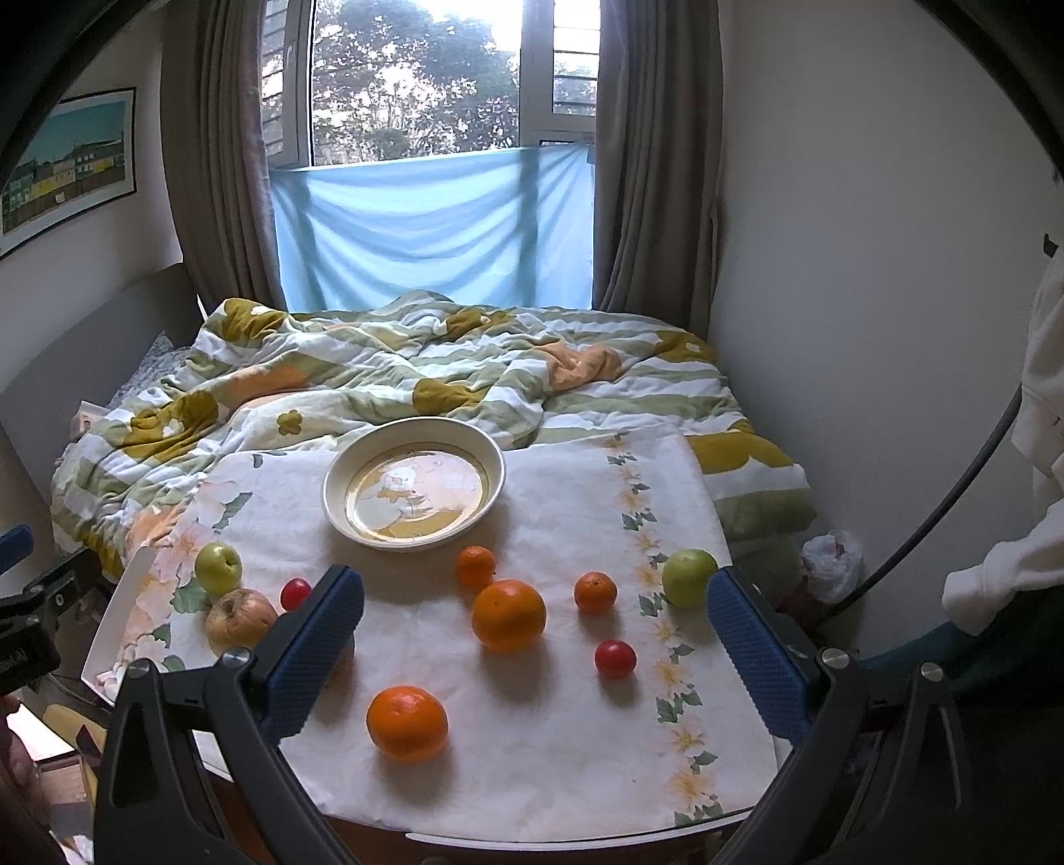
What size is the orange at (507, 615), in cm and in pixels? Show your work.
True span ≈ 5.7 cm
Edge pixels: (471, 615), (546, 615)
Apparent span = 546 − 471 = 75 px
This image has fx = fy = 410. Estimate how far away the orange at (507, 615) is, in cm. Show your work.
Depth = focal length × true span / apparent span = 410 × 5.7 / 75 = 31.2 cm
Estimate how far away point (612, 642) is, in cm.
29.0
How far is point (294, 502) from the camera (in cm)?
42.3
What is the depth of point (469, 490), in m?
0.44
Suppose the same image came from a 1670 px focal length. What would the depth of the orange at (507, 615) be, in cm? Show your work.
Depth = focal length × true span / apparent span = 1670 × 5.7 / 75 = 126.9 cm
